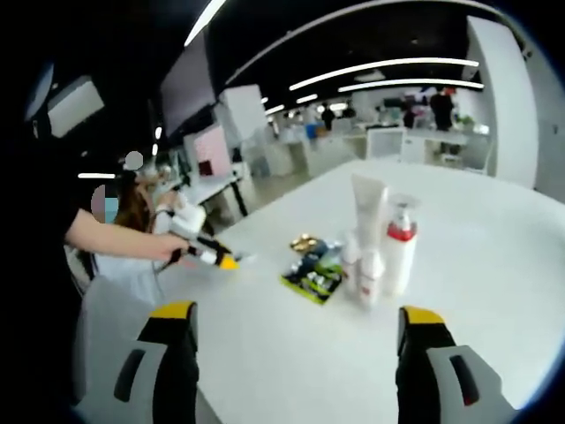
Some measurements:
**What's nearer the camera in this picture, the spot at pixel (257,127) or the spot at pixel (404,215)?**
the spot at pixel (404,215)

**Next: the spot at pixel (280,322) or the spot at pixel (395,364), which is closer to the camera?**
the spot at pixel (395,364)

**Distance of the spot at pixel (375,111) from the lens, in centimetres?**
410 cm

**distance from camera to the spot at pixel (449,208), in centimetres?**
42 cm

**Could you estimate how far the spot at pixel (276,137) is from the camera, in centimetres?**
390 cm

